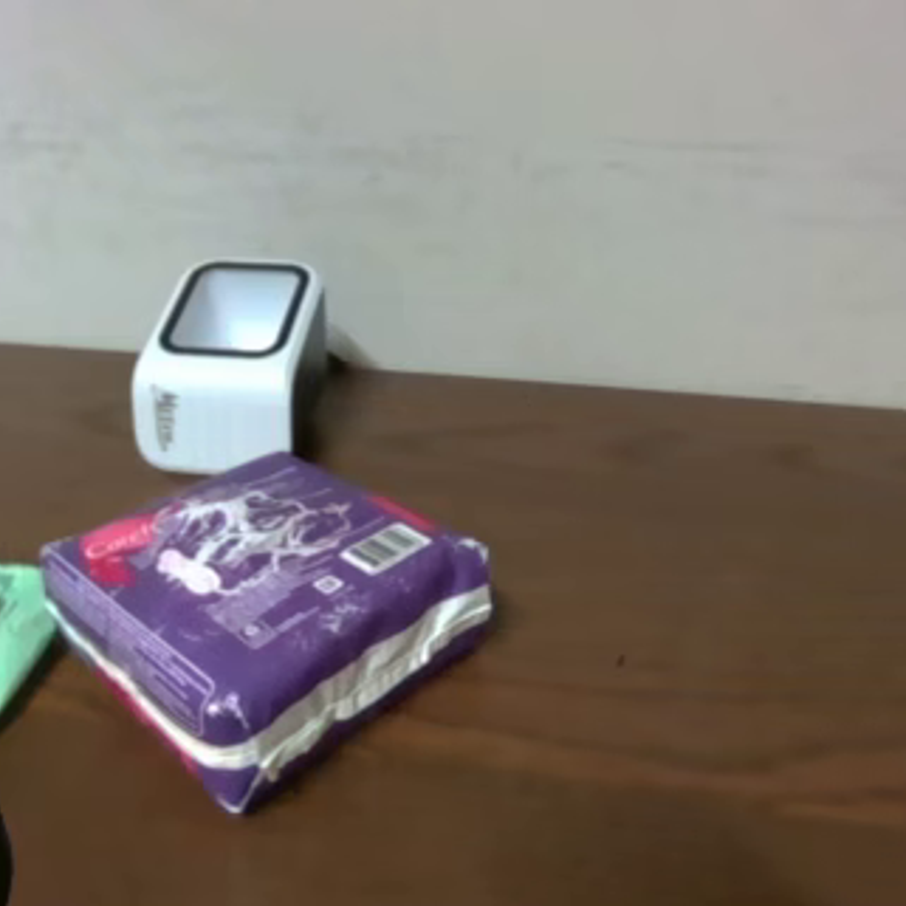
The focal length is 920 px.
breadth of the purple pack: 0.12m.
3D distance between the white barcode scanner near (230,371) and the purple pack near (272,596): 0.19m.
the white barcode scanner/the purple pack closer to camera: The purple pack.
